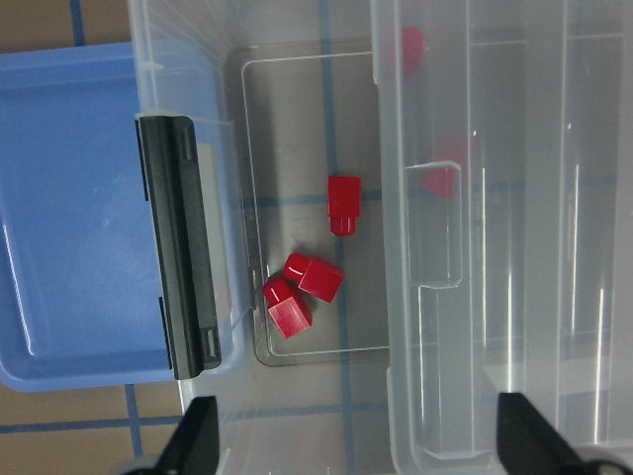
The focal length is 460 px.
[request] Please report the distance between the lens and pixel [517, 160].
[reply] ~45.8 cm
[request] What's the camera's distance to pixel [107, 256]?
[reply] ~47.0 cm
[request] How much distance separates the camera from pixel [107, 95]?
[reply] ~44.4 cm
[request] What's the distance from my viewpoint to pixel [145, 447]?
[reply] ~51.2 cm
